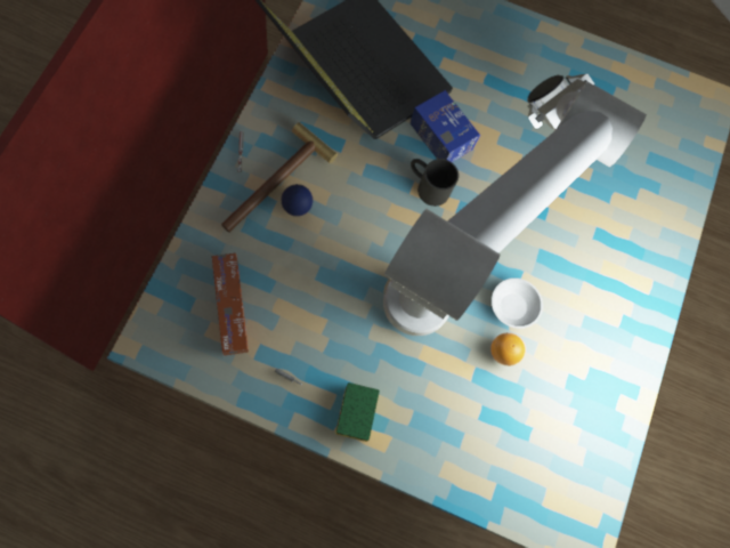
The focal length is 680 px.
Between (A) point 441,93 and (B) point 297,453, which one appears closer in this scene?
(A) point 441,93

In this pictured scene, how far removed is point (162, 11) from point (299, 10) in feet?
1.076

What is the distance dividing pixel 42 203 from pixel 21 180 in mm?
104

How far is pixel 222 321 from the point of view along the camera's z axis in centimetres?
130.6

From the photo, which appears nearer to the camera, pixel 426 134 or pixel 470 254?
pixel 470 254

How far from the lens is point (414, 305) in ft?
4.198

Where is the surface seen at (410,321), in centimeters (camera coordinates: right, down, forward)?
(8.8, 9.3, 134.5)

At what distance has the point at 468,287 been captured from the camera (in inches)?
33.05

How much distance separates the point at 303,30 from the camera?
155.5cm

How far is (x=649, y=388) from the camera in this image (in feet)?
4.556

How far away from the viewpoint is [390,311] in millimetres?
1347

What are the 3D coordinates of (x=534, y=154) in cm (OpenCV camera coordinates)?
(25.4, -17.9, 103.8)

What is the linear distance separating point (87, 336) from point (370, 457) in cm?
87.3

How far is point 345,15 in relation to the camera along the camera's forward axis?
1.579 metres

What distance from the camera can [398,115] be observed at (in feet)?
4.956

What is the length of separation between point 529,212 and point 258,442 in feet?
3.855

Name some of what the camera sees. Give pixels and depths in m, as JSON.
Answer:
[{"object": "bowl", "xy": [517, 303], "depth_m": 1.412}, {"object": "ball", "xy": [297, 200], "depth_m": 1.369}, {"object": "can", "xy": [546, 90], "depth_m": 1.425}, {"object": "box", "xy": [444, 128], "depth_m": 1.447}]
